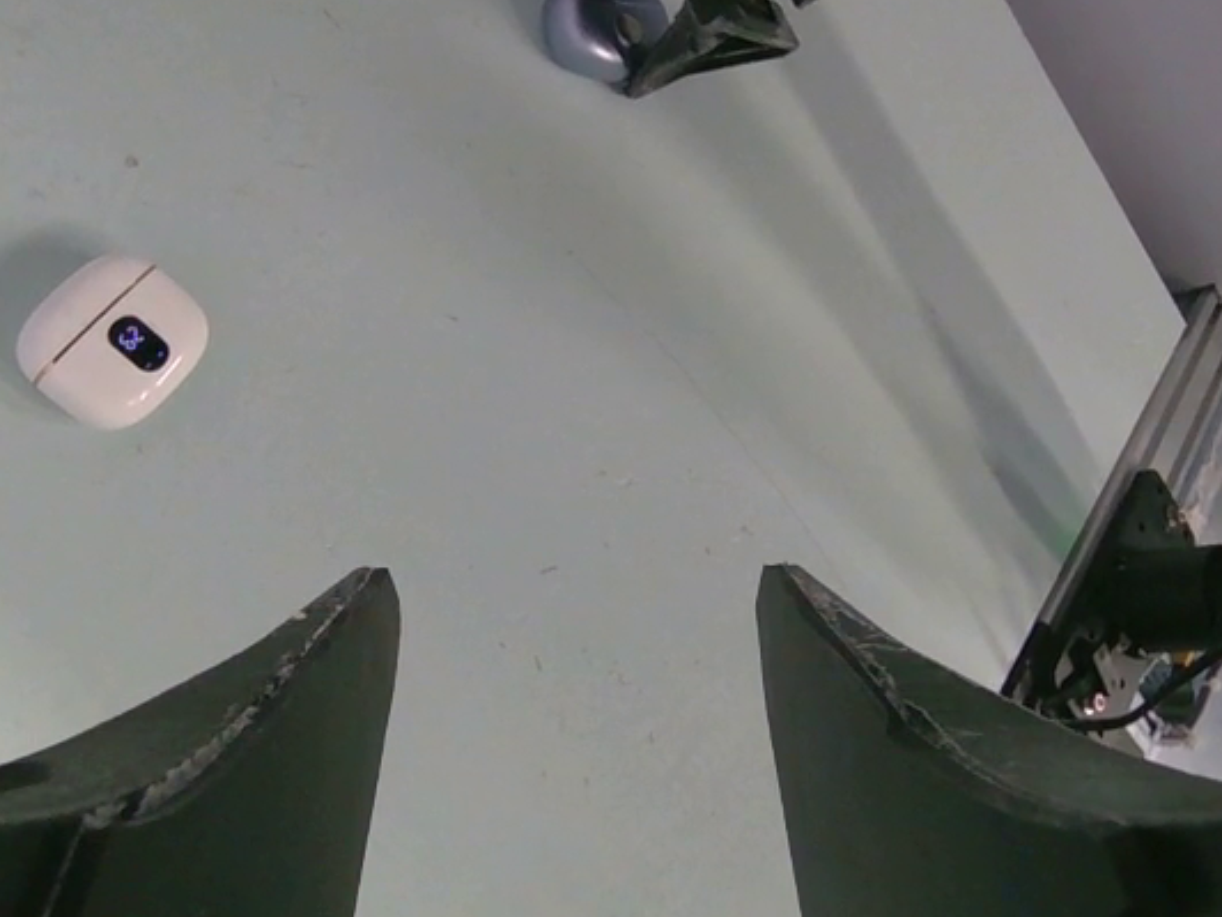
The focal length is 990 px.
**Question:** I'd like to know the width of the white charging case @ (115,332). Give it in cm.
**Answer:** Approx. 5.1 centimetres

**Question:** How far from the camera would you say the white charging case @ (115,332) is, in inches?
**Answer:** Approx. 12.0 inches

